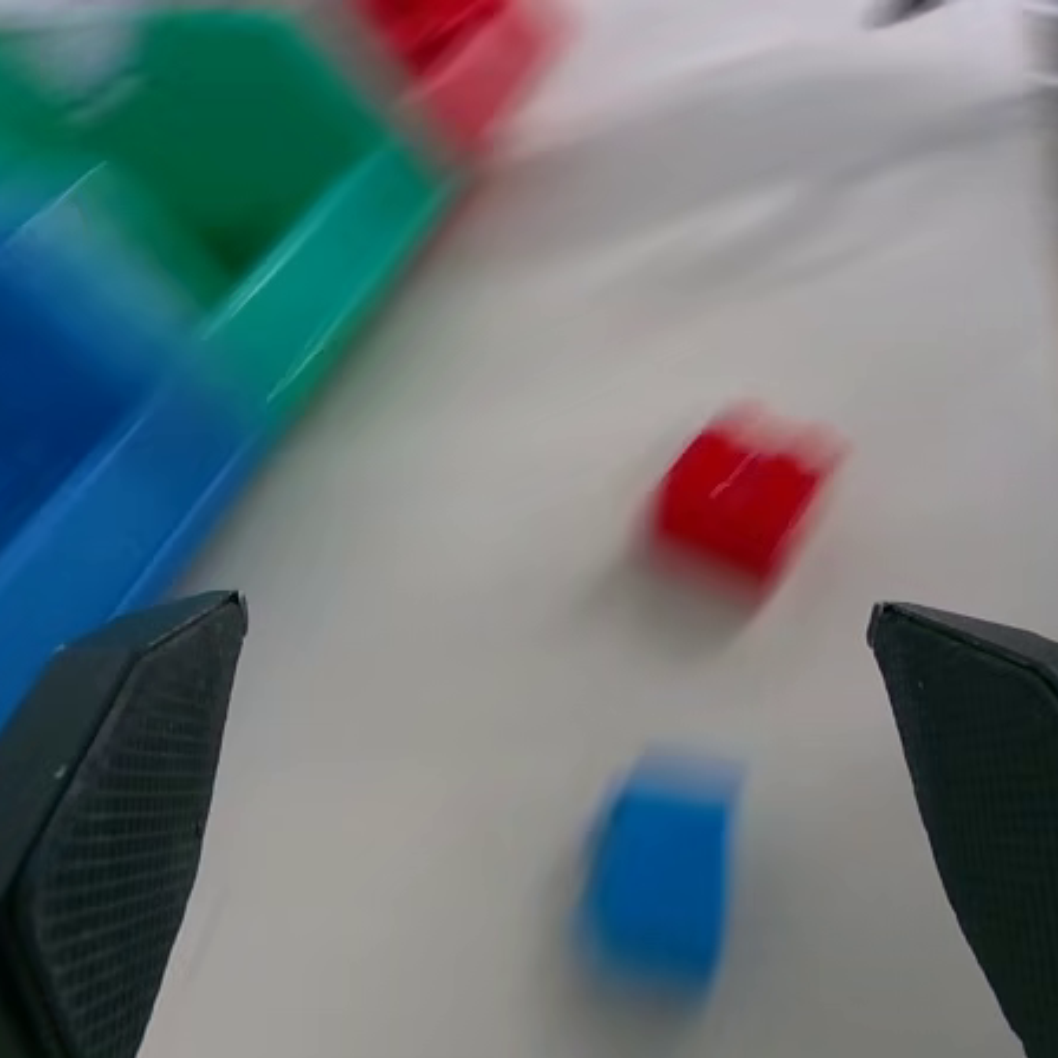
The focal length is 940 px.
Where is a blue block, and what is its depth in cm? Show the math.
Location: (660, 879)
Opposite edges: (594, 859), (727, 877)
Apparent span = sqrt((727 - 594)^2 + (877 - 859)^2) = 134 px
Physical span ≈ 2.3 cm
Distance from the camera = focal length * physical span / apparent span = 940 * 2.3 / 134 = 16.1 cm
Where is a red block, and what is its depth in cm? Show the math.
Location: (738, 494)
Opposite edges: (681, 456), (805, 520)
Apparent span = sqrt((805 - 681)^2 + (520 - 456)^2) = 140 px
Physical span ≈ 3.3 cm
Distance from the camera = focal length * physical span / apparent span = 940 * 3.3 / 140 = 22.2 cm
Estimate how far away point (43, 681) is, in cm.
7.3
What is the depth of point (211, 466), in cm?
20.9
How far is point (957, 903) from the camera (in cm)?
8.4
